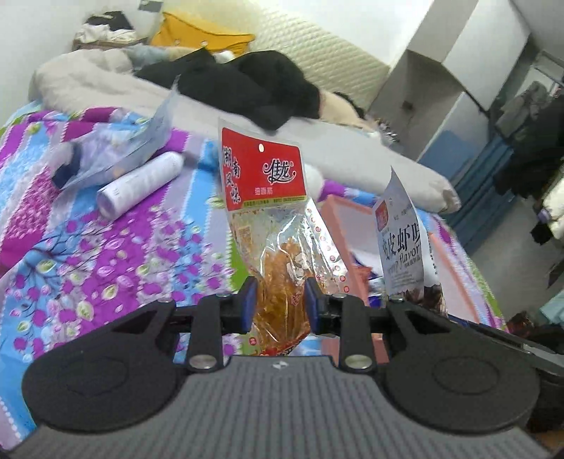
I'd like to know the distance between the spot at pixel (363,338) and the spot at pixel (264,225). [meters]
About 0.104 meters.
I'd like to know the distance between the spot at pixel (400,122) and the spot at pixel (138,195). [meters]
About 2.319 meters.
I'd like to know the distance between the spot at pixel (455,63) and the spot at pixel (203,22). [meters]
About 1.769 meters.
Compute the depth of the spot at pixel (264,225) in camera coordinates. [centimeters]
About 16.4 centimeters.
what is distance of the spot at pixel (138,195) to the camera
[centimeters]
About 41.2 centimeters.
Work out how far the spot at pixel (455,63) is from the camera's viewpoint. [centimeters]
About 133.8 centimeters.
